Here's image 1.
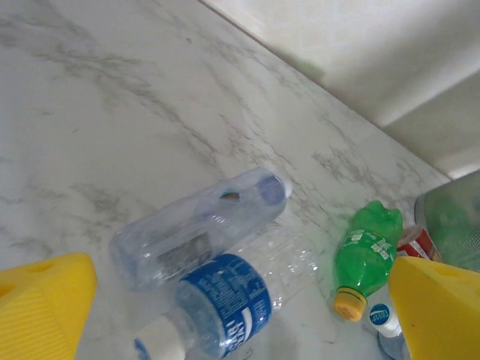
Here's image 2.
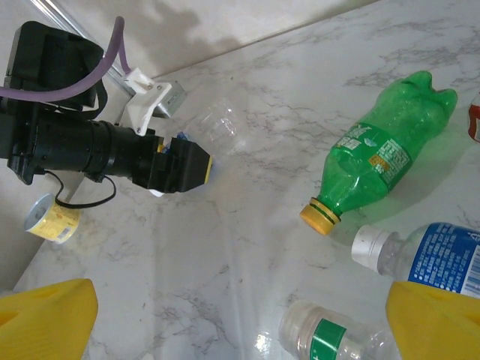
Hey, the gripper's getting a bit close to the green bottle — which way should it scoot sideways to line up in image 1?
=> right
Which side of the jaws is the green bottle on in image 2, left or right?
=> right
